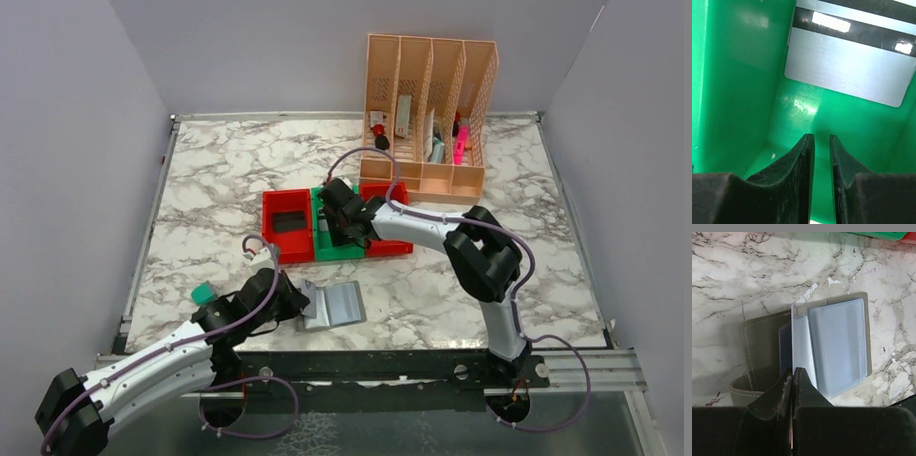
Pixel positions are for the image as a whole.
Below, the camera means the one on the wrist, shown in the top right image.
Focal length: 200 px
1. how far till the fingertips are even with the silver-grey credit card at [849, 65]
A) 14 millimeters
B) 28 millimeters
B)
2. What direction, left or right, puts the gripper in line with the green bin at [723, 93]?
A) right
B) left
B)
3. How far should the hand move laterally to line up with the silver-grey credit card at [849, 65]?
right 19 millimeters
